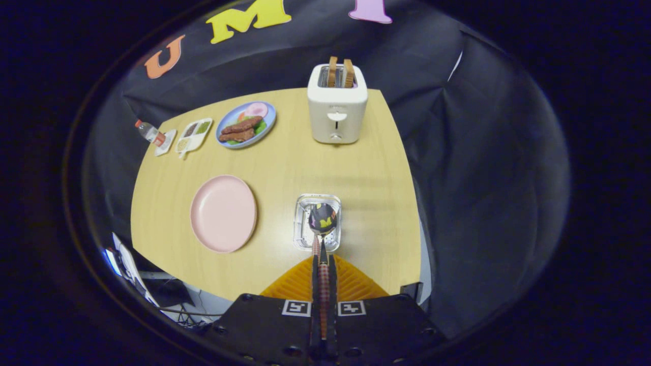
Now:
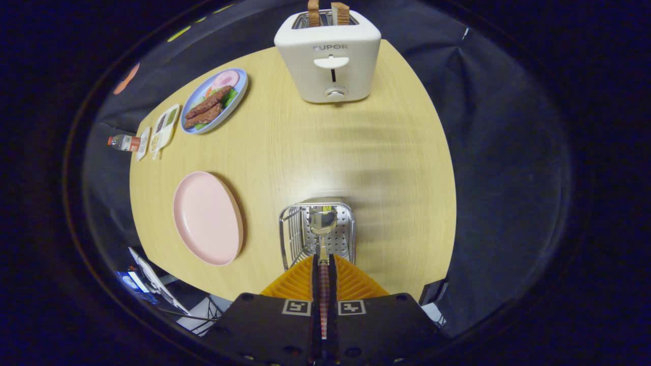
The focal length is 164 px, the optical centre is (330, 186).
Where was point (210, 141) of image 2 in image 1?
[240, 155]
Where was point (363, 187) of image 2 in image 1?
[350, 207]
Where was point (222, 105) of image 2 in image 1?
[254, 131]
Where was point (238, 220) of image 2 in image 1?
[254, 219]
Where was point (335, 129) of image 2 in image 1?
[333, 162]
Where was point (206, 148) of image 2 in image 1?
[235, 160]
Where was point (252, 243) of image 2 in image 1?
[257, 238]
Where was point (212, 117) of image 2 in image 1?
[247, 138]
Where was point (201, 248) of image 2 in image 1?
[206, 239]
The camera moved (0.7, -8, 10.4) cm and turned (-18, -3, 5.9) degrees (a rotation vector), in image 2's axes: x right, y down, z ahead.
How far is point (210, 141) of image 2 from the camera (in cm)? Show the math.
Same point in image 1: (240, 155)
Lens distortion: too large to triangulate
Estimated depth ≈ 27.1 cm
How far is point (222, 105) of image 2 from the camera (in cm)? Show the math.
Same point in image 1: (254, 131)
Lens distortion: too large to triangulate
Estimated depth ≈ 24.6 cm
